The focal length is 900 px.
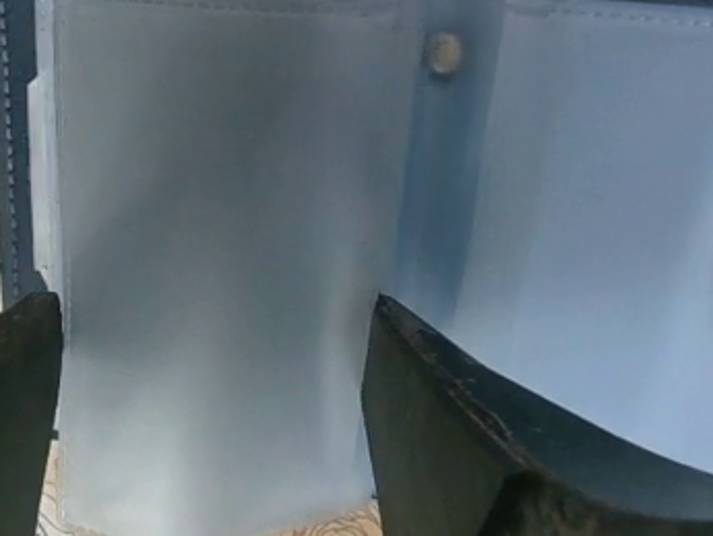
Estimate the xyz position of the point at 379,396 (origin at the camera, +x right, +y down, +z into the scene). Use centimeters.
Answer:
(0.3, 1.9, 13.4)

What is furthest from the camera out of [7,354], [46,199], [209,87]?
[46,199]

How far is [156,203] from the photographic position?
0.474 ft

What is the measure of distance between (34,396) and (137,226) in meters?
0.037

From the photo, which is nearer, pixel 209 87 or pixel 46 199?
pixel 209 87

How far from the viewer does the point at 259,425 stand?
0.161 metres

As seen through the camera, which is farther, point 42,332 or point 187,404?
point 187,404

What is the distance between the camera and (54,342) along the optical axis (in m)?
0.136

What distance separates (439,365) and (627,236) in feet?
0.162

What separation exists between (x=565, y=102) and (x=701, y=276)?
3.4 centimetres

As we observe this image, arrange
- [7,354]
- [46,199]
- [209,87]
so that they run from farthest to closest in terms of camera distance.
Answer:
[46,199], [209,87], [7,354]

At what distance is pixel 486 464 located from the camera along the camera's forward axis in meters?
0.085

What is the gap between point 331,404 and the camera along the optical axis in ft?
0.535

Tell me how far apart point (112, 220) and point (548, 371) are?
77 mm

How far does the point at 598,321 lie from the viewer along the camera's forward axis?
0.499ft

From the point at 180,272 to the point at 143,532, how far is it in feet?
0.177

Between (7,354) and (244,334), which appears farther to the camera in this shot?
(244,334)

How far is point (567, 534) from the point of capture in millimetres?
66

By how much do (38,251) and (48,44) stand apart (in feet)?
0.145

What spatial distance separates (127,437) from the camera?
0.160 metres

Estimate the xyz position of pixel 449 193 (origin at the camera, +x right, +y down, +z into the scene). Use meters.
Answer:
(0.014, -0.012, 0.149)

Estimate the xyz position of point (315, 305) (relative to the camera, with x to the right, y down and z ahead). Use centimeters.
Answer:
(-0.8, 0.6, 15.4)

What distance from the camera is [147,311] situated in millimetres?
150
